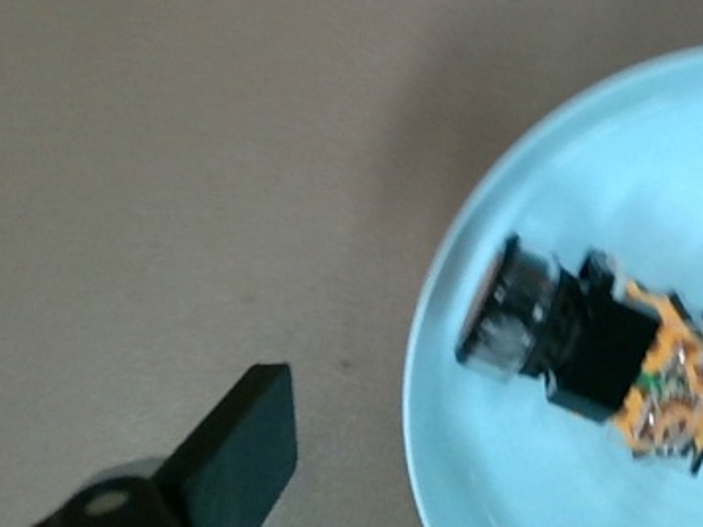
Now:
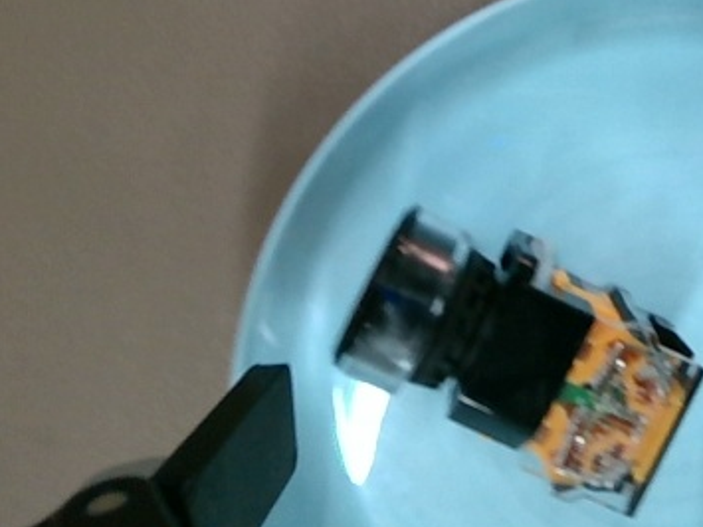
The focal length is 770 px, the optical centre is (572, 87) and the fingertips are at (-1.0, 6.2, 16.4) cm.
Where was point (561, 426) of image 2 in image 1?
[637, 406]
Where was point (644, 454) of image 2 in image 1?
out of view
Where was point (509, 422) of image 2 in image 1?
[597, 403]
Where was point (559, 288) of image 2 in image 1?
[631, 296]
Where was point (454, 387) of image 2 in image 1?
[551, 376]
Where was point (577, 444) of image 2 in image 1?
[650, 420]
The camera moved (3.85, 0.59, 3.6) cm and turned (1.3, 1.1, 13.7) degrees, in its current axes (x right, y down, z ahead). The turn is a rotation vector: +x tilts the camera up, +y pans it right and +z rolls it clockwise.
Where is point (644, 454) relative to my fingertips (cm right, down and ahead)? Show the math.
In image 1: out of view, so can't triangulate
Depth by eye ≈ 15.3 cm
Right of the camera = (x - centre x) * depth / focal length = (644 - 572) * 15.3 / 770 = 1.4 cm
Down from the camera = (y - centre y) * depth / focal length = (454 - 87) * 15.3 / 770 = 7.3 cm
From the fingertips = (right, down, depth) - fingertips = (1.4, 7.3, 15.3) - (-1.0, 6.2, 16.4) = (2.4, 1.1, -1.1) cm
Between the fingers? maybe
